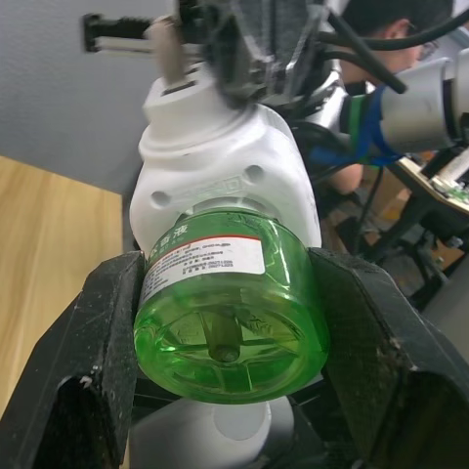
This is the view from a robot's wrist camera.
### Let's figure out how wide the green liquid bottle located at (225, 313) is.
About 3.7 centimetres across.

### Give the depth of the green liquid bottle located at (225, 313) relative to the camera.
7.8 centimetres from the camera.

